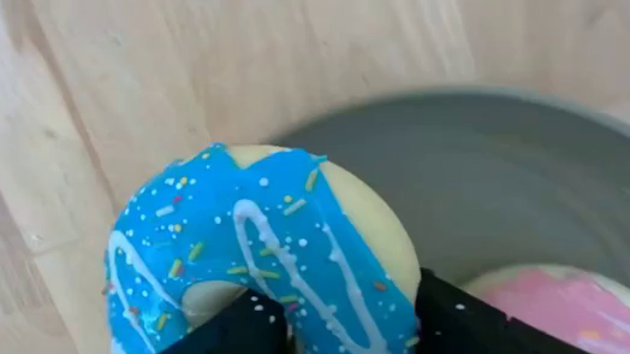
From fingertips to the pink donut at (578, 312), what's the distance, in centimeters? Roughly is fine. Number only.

7

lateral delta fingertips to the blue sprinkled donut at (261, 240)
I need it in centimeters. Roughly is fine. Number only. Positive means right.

-2

